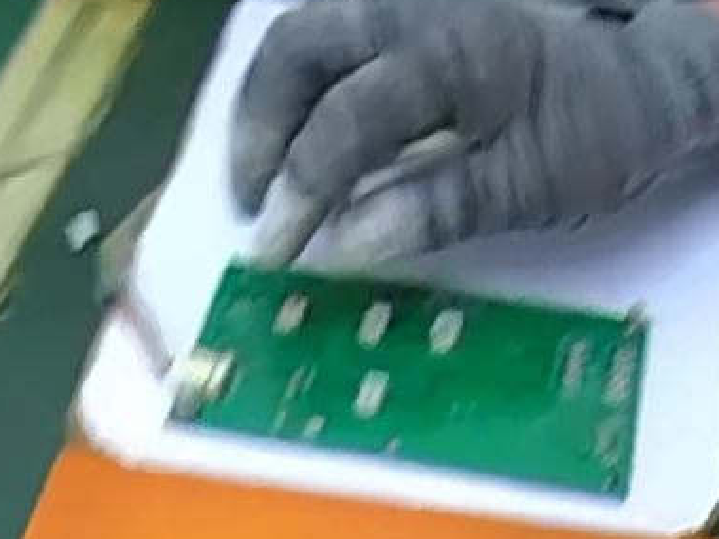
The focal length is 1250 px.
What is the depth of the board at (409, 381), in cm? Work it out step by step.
Opposite edges: (176, 363), (636, 432)
Real size ≈ 13.8 cm
Size in the image = √((636 − 176)² + (432 − 363)²) = 465 px
Distance from the camera = focal length × real size ÷ size in the image = 1250 × 13.8 ÷ 465 = 37.1 cm
